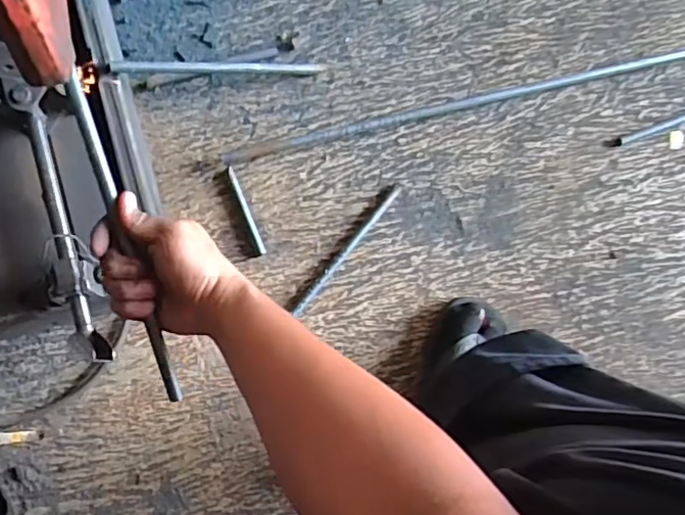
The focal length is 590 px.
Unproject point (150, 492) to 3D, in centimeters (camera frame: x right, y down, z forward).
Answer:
(-21.2, 26.0, 61.9)

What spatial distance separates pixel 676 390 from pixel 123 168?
2.335 ft

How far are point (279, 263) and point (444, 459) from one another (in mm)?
419

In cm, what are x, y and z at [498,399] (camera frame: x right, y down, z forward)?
(12.4, 11.5, 48.7)

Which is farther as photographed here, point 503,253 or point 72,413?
point 503,253

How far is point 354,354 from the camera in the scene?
704 millimetres

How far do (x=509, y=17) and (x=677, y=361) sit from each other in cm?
48.3

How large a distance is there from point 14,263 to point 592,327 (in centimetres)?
67.6

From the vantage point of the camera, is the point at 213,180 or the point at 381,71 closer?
the point at 213,180

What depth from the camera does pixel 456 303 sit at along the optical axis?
2.405 ft

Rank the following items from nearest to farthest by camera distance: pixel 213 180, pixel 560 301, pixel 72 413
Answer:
1. pixel 72 413
2. pixel 213 180
3. pixel 560 301

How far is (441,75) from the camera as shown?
79.2cm

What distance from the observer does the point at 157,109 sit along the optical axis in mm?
698

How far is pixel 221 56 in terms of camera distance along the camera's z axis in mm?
726

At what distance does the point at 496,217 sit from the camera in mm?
772

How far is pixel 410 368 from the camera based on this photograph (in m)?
0.712

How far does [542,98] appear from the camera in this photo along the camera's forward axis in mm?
812

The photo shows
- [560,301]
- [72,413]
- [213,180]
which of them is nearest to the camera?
[72,413]

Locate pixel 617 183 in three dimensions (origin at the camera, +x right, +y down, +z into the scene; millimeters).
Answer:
(345, -91, 814)

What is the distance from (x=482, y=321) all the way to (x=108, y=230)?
438 millimetres

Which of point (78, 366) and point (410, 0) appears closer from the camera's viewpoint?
point (78, 366)

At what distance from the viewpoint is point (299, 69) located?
2.455ft

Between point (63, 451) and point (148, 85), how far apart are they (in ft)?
1.414
